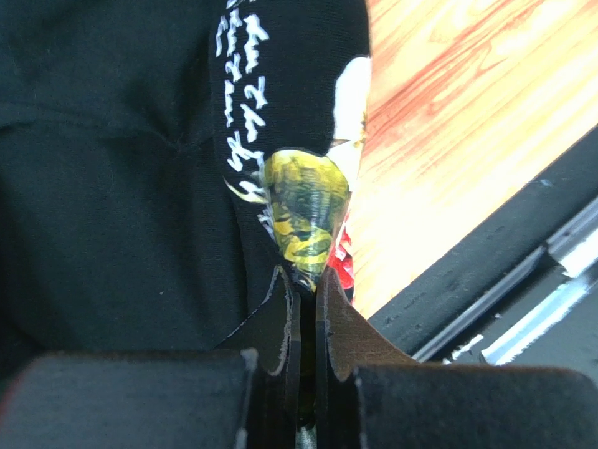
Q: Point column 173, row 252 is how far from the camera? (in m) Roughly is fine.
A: 0.16
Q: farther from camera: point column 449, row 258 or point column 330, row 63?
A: point column 449, row 258
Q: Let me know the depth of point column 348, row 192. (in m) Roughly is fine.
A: 0.12
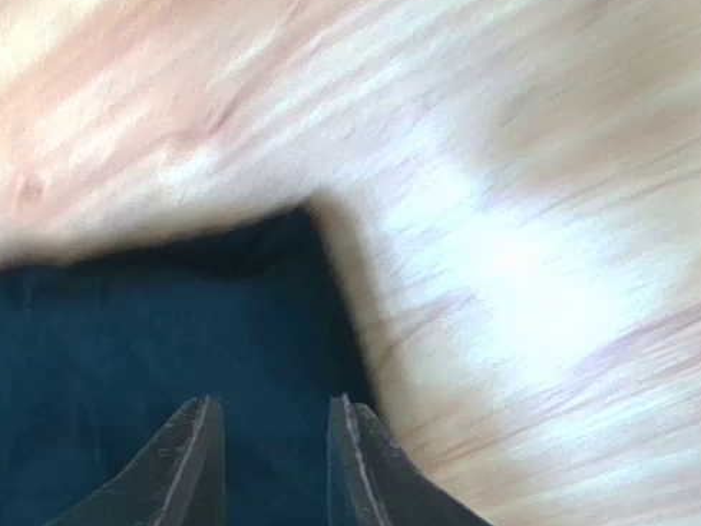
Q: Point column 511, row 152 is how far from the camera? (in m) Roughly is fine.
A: 0.19
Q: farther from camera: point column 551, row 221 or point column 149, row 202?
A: point column 149, row 202
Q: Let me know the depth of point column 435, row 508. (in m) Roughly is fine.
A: 0.09
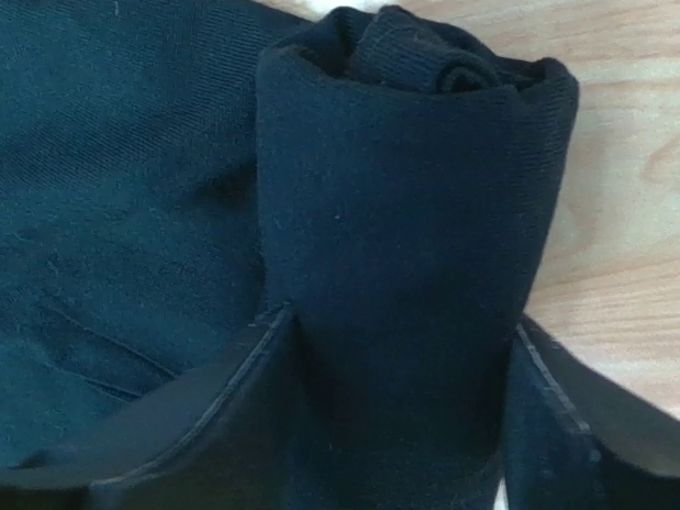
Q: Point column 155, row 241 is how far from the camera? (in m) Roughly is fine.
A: 0.17
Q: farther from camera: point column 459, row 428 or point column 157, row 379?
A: point column 157, row 379
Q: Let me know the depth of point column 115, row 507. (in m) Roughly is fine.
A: 0.06
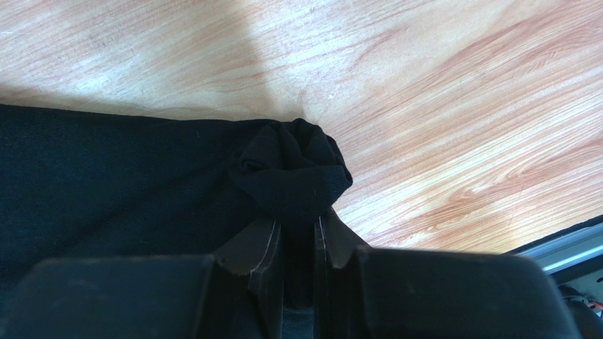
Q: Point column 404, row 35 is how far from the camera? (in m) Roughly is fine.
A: 0.14
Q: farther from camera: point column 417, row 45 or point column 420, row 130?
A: point column 420, row 130
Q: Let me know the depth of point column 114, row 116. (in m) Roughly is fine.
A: 0.13
